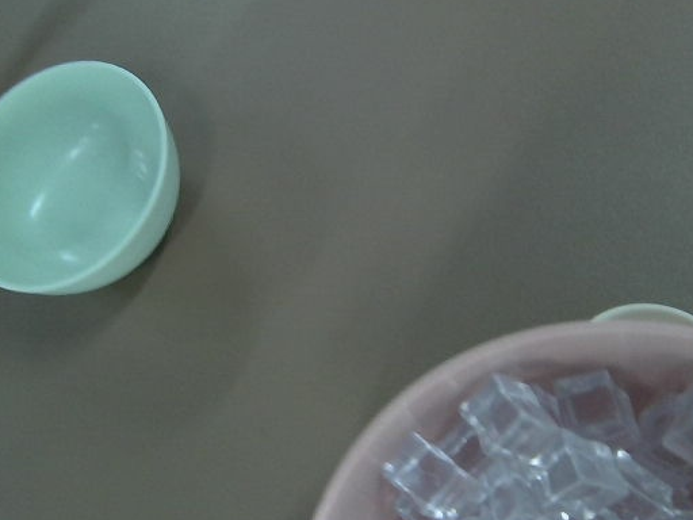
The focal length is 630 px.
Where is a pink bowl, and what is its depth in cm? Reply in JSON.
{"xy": [653, 356], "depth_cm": 19.9}
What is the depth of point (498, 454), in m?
0.221
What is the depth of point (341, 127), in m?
0.358
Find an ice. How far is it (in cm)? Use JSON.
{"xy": [596, 410], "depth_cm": 21.8}
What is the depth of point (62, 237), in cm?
37.9
